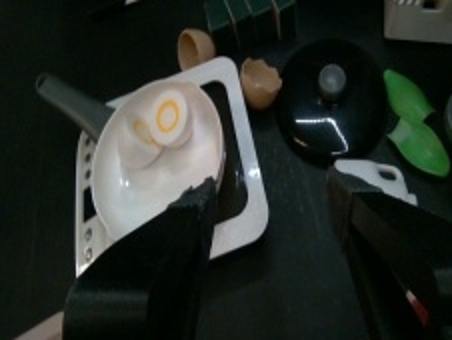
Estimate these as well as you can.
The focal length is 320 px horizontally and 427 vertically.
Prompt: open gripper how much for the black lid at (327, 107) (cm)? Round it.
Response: around 11 centimeters

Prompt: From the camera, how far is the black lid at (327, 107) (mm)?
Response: around 299 millimeters

